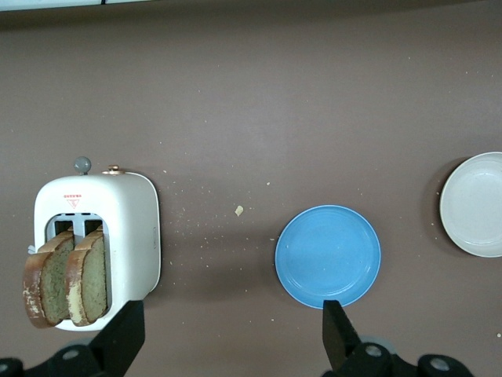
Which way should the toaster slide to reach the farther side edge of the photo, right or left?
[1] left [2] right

2

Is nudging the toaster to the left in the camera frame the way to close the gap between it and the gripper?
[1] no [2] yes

1

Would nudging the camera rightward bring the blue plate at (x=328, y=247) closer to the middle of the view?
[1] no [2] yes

2

